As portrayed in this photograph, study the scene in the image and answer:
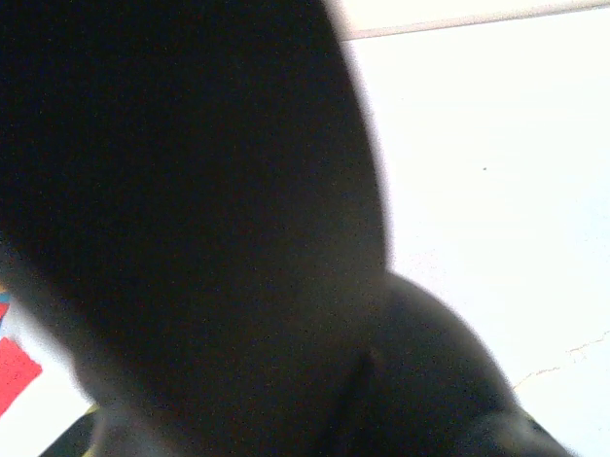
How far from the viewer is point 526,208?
30.5cm

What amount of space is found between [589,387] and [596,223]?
0.412ft

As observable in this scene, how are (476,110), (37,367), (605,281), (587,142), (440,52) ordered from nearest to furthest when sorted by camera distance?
(605,281), (37,367), (587,142), (476,110), (440,52)

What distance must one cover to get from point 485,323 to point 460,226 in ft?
0.265

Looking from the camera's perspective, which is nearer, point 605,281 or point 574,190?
point 605,281

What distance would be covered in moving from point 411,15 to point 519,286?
14.26 inches

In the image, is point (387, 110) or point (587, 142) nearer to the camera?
point (587, 142)

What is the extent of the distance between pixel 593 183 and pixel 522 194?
5.6cm

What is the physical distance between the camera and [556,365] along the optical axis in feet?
0.789

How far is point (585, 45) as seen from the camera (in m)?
0.401

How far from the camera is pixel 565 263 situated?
0.276 m

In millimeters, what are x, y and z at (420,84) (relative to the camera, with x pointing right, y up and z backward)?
(124, 155, -409)

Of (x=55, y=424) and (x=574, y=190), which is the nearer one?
(x=55, y=424)

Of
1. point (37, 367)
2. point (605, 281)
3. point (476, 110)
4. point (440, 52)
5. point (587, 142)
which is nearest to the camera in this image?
point (605, 281)

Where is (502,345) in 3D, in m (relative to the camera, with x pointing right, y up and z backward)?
(0.131, -0.078, -0.252)

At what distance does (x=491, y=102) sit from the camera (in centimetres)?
37.7

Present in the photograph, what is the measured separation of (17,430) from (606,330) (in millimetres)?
413

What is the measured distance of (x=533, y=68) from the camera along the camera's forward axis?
1.294 ft

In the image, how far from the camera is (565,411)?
226mm

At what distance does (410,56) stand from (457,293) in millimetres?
293

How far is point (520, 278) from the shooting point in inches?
10.83

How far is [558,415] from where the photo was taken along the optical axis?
225 mm

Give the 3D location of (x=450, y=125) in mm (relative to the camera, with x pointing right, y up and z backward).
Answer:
(140, 99, -369)
